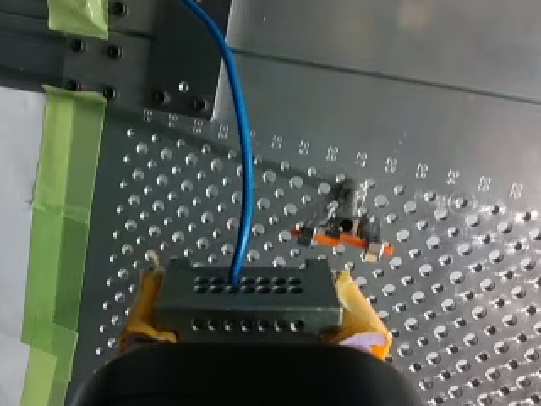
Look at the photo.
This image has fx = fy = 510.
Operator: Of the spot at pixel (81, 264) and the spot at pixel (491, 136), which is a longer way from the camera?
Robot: the spot at pixel (81, 264)
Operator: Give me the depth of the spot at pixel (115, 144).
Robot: approx. 385 millimetres
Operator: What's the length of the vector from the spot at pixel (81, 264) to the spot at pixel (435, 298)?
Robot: approx. 271 millimetres
